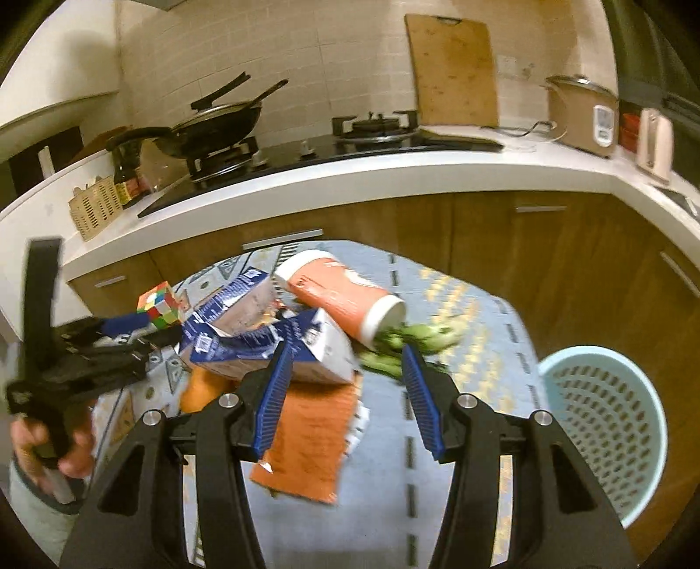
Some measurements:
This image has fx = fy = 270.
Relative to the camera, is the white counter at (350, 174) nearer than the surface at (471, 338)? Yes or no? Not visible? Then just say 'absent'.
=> no
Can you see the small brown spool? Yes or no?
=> no
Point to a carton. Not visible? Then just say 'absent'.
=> (302, 350)
